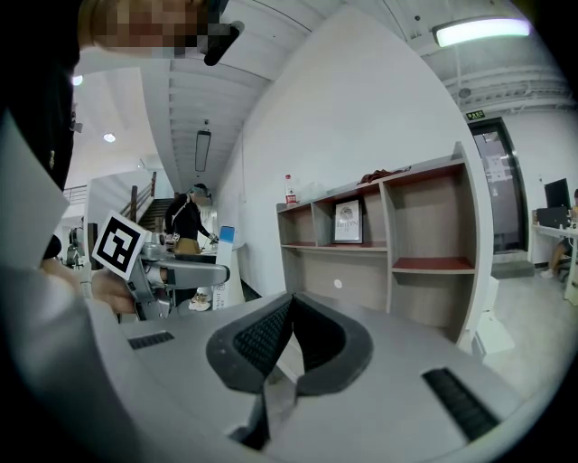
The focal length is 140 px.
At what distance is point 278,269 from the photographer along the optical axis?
1170mm

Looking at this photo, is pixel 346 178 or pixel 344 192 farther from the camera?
pixel 346 178

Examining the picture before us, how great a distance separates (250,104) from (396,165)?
2.120 m

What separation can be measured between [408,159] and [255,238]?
4.915 feet

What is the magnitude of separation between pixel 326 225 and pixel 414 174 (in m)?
0.427

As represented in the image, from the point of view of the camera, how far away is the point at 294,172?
89.7 cm

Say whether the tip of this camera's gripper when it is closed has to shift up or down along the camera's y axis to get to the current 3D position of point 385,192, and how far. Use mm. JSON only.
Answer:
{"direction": "up", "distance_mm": 166}

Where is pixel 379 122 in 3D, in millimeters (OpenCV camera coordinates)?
(368, -442, 427)

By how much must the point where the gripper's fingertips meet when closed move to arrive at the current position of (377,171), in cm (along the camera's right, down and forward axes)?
(29.7, -24.4, 29.0)

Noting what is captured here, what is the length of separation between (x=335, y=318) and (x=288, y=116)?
49.50 inches

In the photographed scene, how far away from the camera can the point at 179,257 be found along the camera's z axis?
7.71 inches

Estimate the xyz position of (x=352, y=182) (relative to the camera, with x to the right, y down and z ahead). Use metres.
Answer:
(0.278, -0.209, 0.577)

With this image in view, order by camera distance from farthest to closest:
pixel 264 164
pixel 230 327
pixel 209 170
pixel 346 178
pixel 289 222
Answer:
pixel 209 170
pixel 264 164
pixel 289 222
pixel 346 178
pixel 230 327

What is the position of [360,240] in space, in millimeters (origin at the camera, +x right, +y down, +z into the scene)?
(278, 53, 516)

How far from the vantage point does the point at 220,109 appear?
4.844ft

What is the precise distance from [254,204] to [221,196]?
2362 millimetres

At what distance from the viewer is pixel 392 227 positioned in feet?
1.283

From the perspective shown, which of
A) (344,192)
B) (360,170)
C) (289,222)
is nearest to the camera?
(344,192)

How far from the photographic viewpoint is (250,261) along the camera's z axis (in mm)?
1768

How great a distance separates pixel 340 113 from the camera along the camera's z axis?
0.565 meters

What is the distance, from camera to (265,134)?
48.30 inches

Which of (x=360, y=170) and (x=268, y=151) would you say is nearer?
(x=360, y=170)

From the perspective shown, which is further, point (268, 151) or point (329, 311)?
point (268, 151)

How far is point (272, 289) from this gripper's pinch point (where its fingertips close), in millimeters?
1344

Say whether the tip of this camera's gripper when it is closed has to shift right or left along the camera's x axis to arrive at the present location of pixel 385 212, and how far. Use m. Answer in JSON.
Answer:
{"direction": "right", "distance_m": 0.293}

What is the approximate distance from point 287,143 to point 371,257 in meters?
0.948

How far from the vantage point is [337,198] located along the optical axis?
58.4 centimetres
